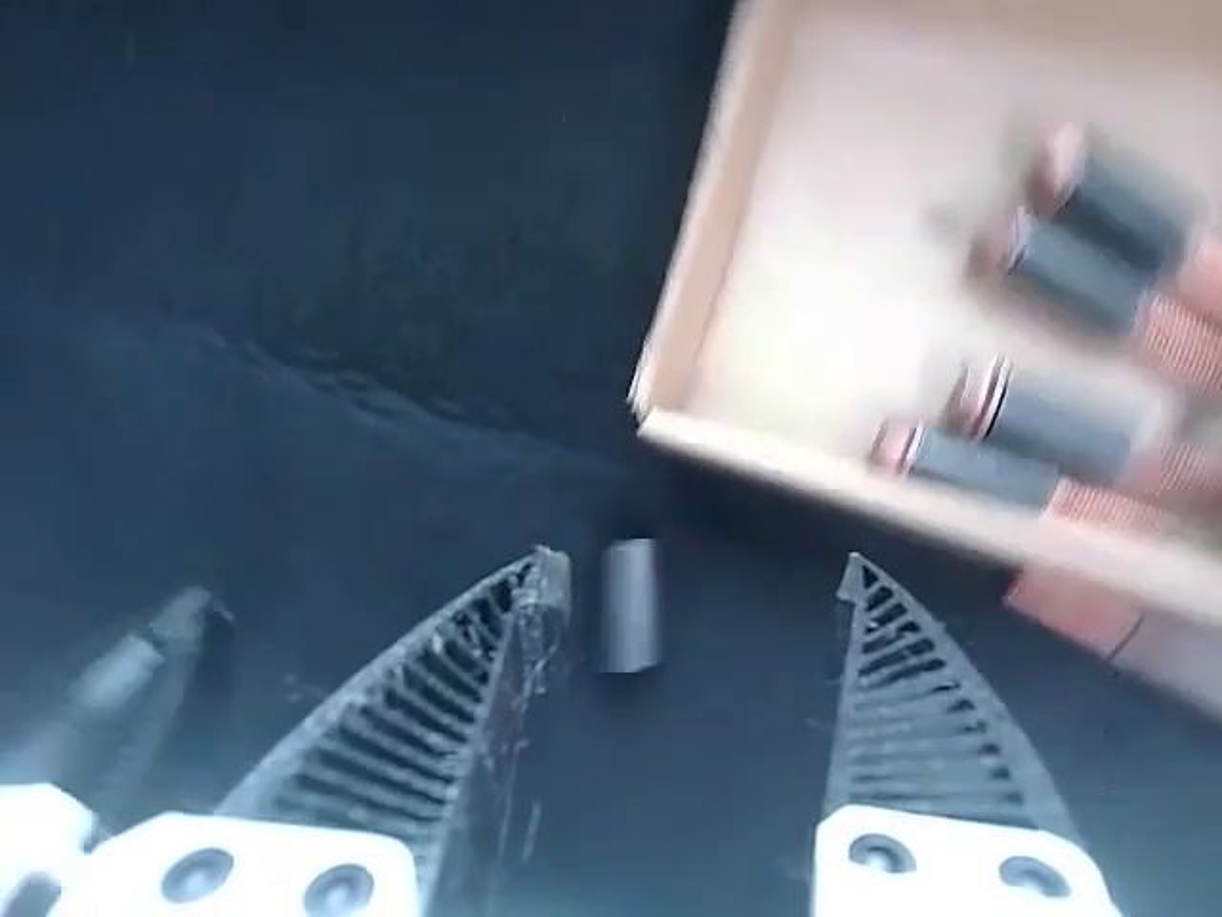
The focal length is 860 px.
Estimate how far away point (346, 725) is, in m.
0.10
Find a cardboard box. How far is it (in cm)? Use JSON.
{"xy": [692, 285], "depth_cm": 24.1}
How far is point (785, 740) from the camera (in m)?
0.25
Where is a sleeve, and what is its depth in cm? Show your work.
Pixel: (631, 606)
Opposite edges: (631, 539), (631, 673)
Apparent size = 673 − 539 = 134 px
True size ≈ 3.8 cm
Distance from the camera = focal length × true size / apparent size = 860 × 3.8 / 134 = 24.4 cm
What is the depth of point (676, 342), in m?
0.24
